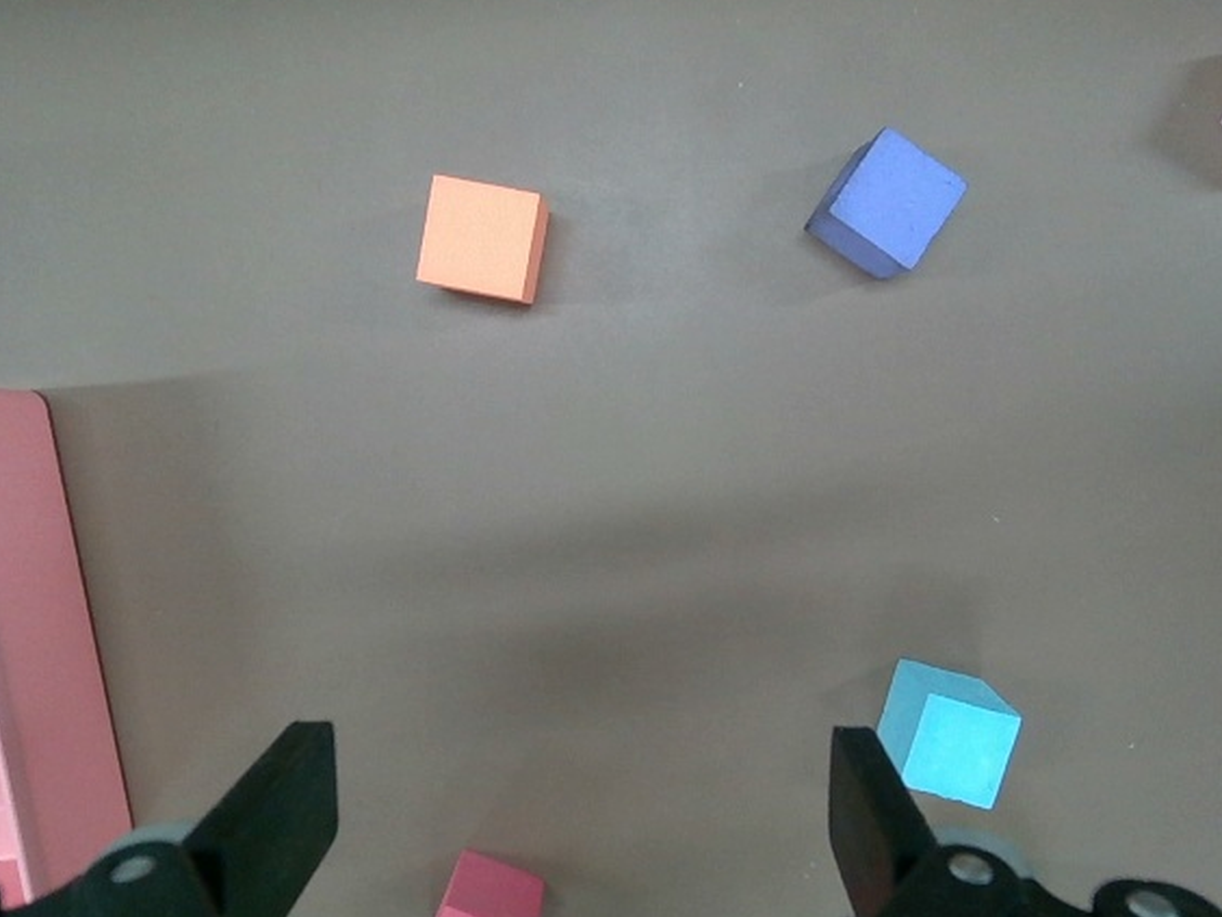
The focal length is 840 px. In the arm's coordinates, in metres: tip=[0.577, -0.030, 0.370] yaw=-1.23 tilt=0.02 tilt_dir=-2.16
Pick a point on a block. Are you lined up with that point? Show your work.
Block: pixel (947, 731)
Going straight down, the gripper lands at: (615, 462)
Gap right in the picture ≈ 0.198 m
Gap up in the picture ≈ -0.159 m
Picture right, in the arm's axes = (cos(yaw), sin(yaw)) = (cos(-1.23), sin(-1.23)) = (0.334, -0.942)
Picture up, in the arm's axes = (-sin(yaw), cos(yaw)) = (0.942, 0.334)
Move = gap right × picture right + gap up × picture up = 0.198 × (0.334, -0.942) + (-0.159) × (0.942, 0.334) = (-0.084, -0.240) m
New position = tip + move = (0.577, -0.030) + (-0.084, -0.240) = (0.493, -0.270) m
Length of the move = √((-0.084)² + (-0.240)²) = 0.254 m
Lined up (within 0.02 m)? 0.254 ≥ 0.02, so no
